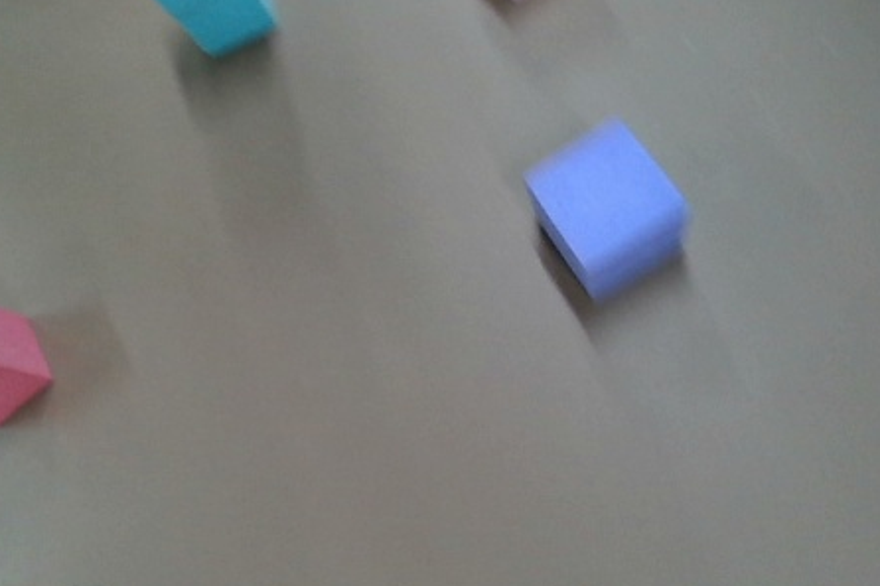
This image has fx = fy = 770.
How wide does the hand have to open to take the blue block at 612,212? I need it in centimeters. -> 6.5 centimeters or so.
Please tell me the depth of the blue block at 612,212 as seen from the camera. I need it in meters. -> The depth is 0.395 meters.
